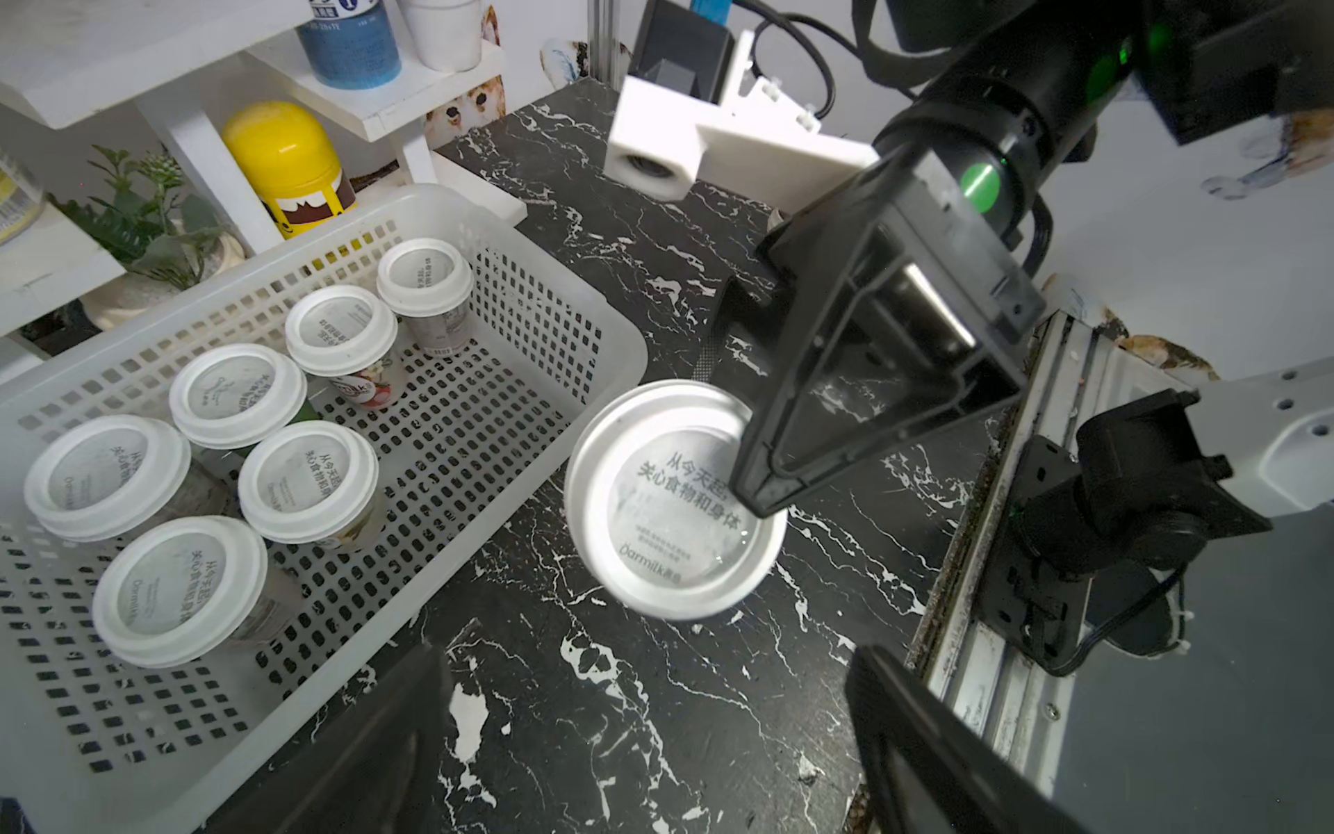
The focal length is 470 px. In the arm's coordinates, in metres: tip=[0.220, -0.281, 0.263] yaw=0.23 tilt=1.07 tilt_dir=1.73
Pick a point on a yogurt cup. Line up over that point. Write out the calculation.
Yogurt cup: at (192, 592)
Spot straight below the gripper: (604, 723)
Error right in the picture ≈ -0.223 m
Error up in the picture ≈ 0.053 m
Picture right, in the arm's axes = (cos(yaw), sin(yaw)) = (cos(0.23), sin(0.23)) = (0.974, 0.228)
Picture up, in the arm's axes = (-sin(yaw), cos(yaw)) = (-0.228, 0.974)
Move = error right × picture right + error up × picture up = -0.223 × (0.974, 0.228) + 0.053 × (-0.228, 0.974) = (-0.229, 0.001) m
Target = tip + move = (0.220, -0.281) + (-0.229, 0.001) = (-0.009, -0.280) m
Length of the move = √((-0.229)² + 0.001²) = 0.229 m
Lined up already (within 0.02 m)? 0.229 ≥ 0.02, so no
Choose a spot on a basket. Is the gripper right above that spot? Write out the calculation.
Basket: at (132, 748)
Spot straight below the gripper: (604, 723)
Error right in the picture ≈ -0.214 m
Error up in the picture ≈ -0.011 m
Picture right, in the arm's axes = (cos(yaw), sin(yaw)) = (cos(0.23), sin(0.23)) = (0.974, 0.228)
Picture up, in the arm's axes = (-sin(yaw), cos(yaw)) = (-0.228, 0.974)
Move = error right × picture right + error up × picture up = -0.214 × (0.974, 0.228) + (-0.011) × (-0.228, 0.974) = (-0.206, -0.060) m
Target = tip + move = (0.220, -0.281) + (-0.206, -0.060) = (0.014, -0.341) m
Length of the move = √((-0.206)² + (-0.060)²) = 0.215 m
Lined up (within 0.02 m)? 0.215 ≥ 0.02, so no
